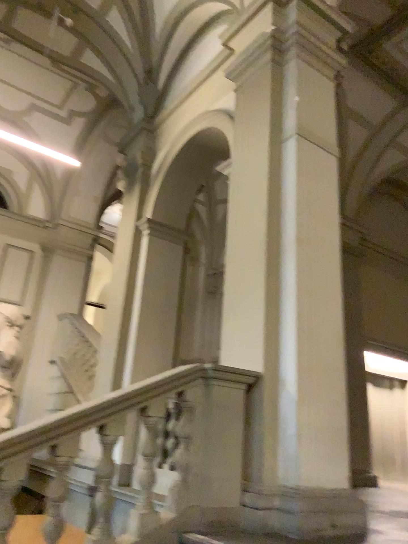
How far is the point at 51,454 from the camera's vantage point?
257 cm

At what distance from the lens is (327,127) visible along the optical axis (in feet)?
13.9

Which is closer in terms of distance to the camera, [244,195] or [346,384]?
[346,384]

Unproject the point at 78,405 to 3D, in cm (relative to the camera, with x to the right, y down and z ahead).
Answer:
(-73, 78, 263)

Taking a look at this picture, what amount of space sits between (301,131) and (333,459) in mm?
2777

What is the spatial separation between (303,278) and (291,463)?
1.38 metres

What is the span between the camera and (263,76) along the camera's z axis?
4414mm

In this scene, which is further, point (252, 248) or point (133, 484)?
point (252, 248)

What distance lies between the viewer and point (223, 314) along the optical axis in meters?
3.90

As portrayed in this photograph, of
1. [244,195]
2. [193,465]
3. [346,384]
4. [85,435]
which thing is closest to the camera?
[85,435]

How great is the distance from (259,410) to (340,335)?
938 millimetres

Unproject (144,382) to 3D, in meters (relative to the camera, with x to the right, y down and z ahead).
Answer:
(-0.39, 0.73, 2.95)

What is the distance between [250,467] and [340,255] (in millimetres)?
1889

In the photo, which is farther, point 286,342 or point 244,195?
point 244,195

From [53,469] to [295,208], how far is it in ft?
8.54

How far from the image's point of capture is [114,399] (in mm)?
2756

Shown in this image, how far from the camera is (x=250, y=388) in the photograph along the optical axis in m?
3.31

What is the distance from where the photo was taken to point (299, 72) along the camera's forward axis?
4.34 metres

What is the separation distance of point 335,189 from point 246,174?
82 centimetres

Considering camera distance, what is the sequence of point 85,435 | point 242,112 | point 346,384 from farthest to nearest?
point 242,112 > point 346,384 > point 85,435

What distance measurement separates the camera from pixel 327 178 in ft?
13.5

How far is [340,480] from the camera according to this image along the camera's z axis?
3.32 meters

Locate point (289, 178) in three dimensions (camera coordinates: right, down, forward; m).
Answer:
(0.72, -0.78, 3.87)
